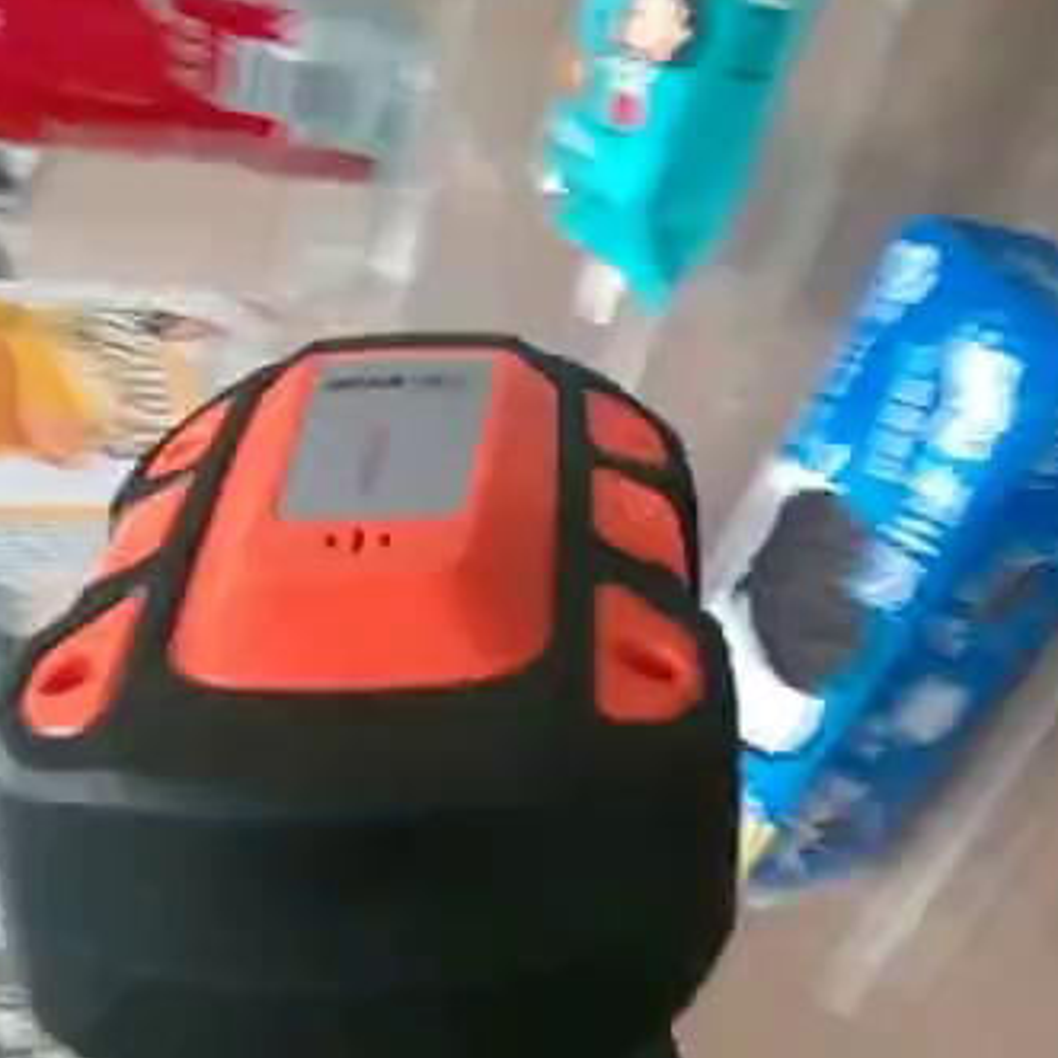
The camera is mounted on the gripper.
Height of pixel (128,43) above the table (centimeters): 22.5
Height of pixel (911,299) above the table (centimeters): 8.4
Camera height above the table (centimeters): 30.8
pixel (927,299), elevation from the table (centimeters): 8.4
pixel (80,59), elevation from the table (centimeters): 23.6
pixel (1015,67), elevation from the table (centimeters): 0.0
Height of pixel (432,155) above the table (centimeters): 14.4
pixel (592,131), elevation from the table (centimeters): 12.7
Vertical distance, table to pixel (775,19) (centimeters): 10.6
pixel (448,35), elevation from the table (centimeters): 14.6
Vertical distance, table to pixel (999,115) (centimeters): 0.0
